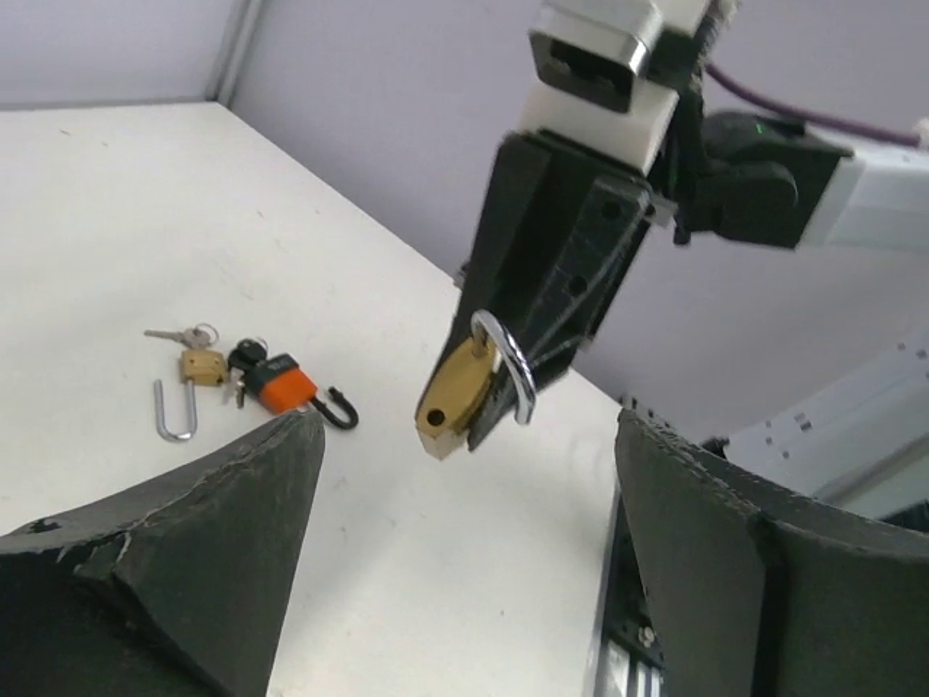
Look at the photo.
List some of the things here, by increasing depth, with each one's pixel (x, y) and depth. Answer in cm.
1. orange padlock: [277, 382], 44.1 cm
2. silver key: [202, 336], 45.2 cm

